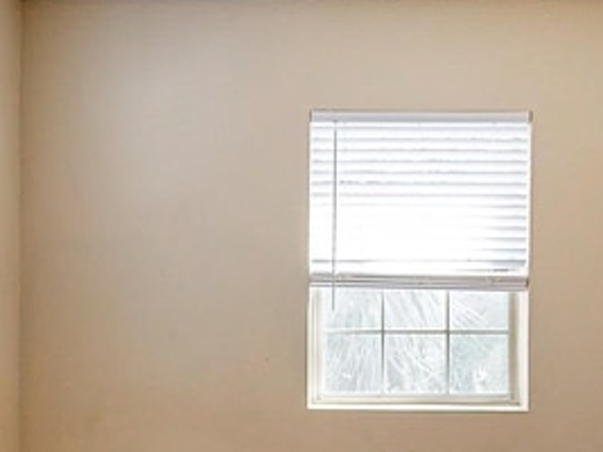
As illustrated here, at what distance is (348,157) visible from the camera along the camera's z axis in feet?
11.4

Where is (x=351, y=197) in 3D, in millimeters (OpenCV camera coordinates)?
(213, -114, 3456)

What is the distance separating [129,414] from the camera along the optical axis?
3422 mm

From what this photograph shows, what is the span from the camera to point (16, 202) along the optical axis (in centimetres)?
349

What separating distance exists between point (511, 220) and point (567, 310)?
17.5 inches

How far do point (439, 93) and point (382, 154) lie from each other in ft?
1.12

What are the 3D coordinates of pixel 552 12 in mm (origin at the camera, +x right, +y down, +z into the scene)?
(1044, -880, 3423)

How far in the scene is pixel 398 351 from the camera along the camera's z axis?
3463 millimetres

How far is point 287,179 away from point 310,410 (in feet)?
3.16

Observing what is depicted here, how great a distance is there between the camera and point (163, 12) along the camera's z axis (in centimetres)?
353

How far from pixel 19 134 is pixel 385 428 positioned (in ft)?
6.39

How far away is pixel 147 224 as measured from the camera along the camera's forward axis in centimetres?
347

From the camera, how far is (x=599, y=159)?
3.36m

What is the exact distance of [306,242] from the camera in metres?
3.42

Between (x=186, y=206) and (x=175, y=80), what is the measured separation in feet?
1.73

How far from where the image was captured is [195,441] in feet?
11.1

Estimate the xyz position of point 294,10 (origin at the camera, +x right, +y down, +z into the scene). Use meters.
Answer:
(-0.02, -0.89, 3.50)

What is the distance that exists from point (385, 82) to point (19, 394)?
1.99 meters
